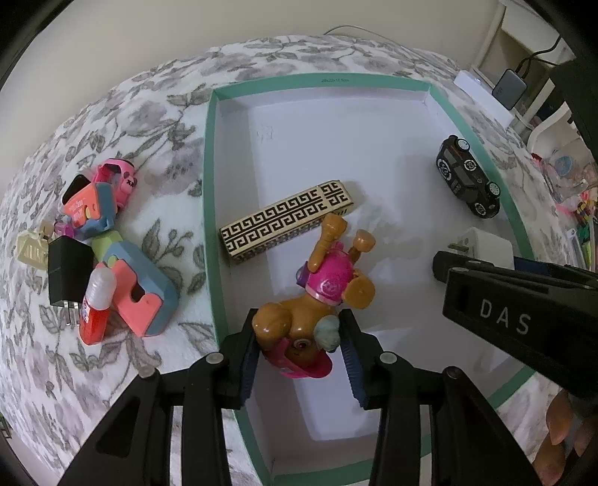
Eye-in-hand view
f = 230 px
distance from the teal-rimmed white tray seen at (209, 187) to the brown toy dog seen at (325, 284) - 3.6 inches
closest to lens, the brown toy dog or the teal-rimmed white tray - The brown toy dog
true length of the gold patterned block - 3.2 inches
camera range to the pink toy - 6.5 inches
